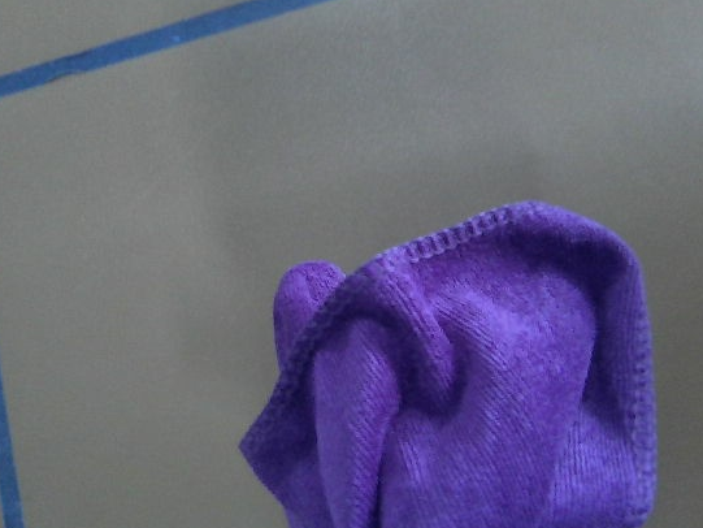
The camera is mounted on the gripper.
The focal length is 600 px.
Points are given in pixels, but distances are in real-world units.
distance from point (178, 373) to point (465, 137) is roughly 15.5 cm
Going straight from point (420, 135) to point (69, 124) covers 15.6 cm.
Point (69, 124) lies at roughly 26.8 cm from the camera.
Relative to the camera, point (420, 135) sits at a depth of 24.8 cm.
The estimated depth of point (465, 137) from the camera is 24.6 cm.
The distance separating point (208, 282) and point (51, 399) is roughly 8.9 cm.
